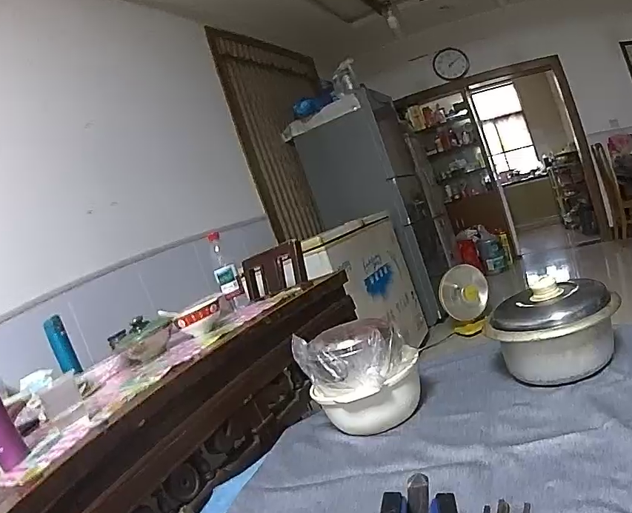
### What distance separates the point located at (418, 501) from the spot at (255, 240)?
263 centimeters

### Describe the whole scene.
This is a home interior seen at a tilt, with a lidded pot and a white bowl holding a clear plastic bag on a grey-blue cloth in front. A long dark wooden table with bottles and bowls runs along the left wall, and a tall grey fridge stands further back. Beyond it are shelves of items and a doorway into a bright room with a window.

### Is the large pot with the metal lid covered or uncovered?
Covered

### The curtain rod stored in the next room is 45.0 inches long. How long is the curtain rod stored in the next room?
The curtain rod is 45.0 inches long.

### I need to know: is the spot at (380, 266) nearer the camera than the spot at (479, 475) is?
Nope

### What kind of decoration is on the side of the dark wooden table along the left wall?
Ornate carved scrollwork

### What's the distance from my viewpoint to the spot at (255, 240)?
270 centimeters

### From where the camera is, is the spot at (579, 195) the more distant one compared to the point located at (418, 501)?
Yep

